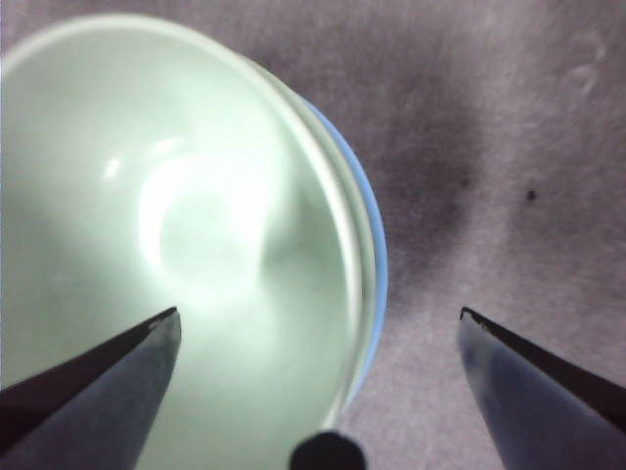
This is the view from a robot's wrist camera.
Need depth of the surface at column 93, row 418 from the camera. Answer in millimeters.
~88 millimeters
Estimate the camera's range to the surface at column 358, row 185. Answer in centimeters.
~12.7 centimeters
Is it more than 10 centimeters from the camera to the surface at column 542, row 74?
yes
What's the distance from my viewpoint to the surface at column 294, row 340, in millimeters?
~168 millimeters
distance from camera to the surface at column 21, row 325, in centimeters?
~15.8 centimeters
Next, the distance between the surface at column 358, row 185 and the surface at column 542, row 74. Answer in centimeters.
~9.3 centimeters
